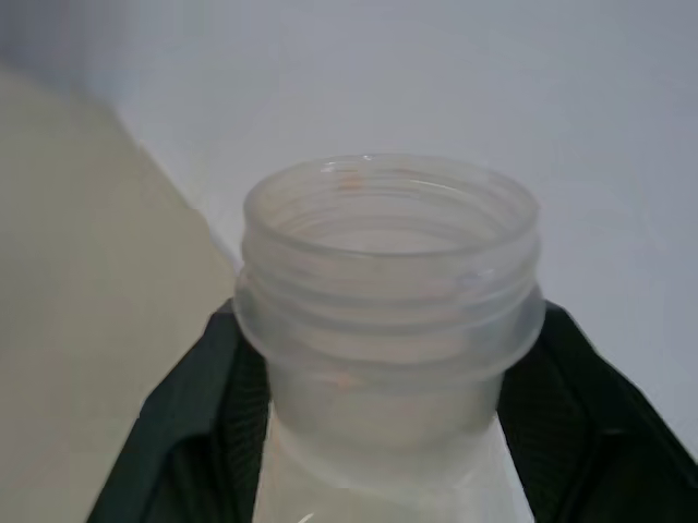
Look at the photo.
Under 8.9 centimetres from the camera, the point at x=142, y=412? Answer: yes
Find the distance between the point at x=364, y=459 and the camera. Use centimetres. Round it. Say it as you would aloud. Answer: eight centimetres
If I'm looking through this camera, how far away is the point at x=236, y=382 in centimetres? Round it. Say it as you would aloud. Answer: six centimetres
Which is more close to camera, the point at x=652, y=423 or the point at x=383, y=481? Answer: the point at x=652, y=423
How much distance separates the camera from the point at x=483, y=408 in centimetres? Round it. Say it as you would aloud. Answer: eight centimetres
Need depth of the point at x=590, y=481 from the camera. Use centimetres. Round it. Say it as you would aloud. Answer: six centimetres
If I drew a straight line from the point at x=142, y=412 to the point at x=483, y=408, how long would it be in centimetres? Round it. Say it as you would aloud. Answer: six centimetres
